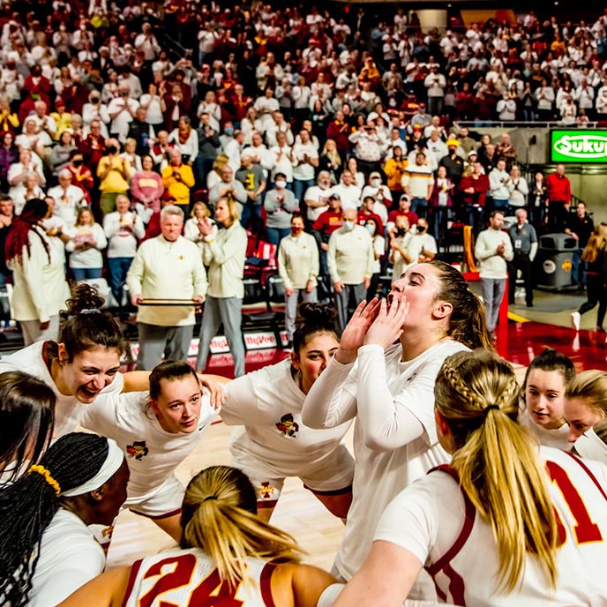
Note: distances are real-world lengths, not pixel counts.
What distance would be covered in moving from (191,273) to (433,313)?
4982 mm

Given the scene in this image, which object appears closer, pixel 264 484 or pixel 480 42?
pixel 264 484

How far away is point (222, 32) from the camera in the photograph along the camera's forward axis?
58.0 feet

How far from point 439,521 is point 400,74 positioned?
63.6ft

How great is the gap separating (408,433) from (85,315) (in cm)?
189

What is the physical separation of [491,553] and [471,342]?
1117mm

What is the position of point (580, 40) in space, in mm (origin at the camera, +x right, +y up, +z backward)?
(7535, 7174, -21125)

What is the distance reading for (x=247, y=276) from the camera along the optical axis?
10.3 m

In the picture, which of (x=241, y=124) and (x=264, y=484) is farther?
(x=241, y=124)

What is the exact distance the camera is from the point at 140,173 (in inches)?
416

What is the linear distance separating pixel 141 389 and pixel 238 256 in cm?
425

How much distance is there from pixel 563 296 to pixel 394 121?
487 centimetres

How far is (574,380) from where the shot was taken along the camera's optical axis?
10.3ft

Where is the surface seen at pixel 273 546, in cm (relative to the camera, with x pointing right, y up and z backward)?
(-7, -60, -193)

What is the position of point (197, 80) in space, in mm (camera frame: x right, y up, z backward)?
(-2097, 4395, -15297)

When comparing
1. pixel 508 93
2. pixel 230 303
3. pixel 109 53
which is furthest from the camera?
pixel 508 93

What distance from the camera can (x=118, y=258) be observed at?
9578 mm

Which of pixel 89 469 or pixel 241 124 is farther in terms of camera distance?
pixel 241 124

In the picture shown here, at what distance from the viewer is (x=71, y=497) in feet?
7.18

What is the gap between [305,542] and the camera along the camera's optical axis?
14.4ft

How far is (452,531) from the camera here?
173 centimetres

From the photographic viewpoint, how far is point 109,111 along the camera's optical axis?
12.7 meters

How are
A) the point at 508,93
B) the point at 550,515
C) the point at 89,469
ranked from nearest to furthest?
the point at 550,515 < the point at 89,469 < the point at 508,93
